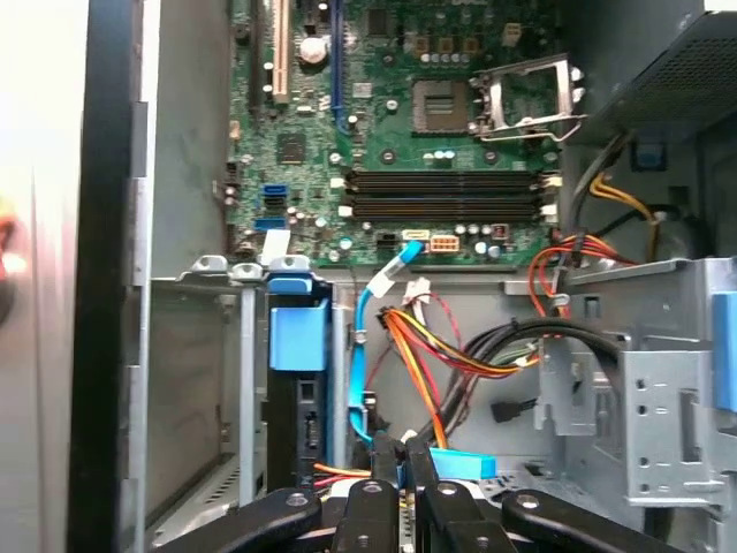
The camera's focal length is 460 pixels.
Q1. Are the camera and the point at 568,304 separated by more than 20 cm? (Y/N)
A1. Y

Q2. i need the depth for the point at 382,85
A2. 33.7 cm

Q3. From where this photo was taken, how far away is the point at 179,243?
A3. 26.3 cm

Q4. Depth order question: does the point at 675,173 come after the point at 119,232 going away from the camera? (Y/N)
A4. Y

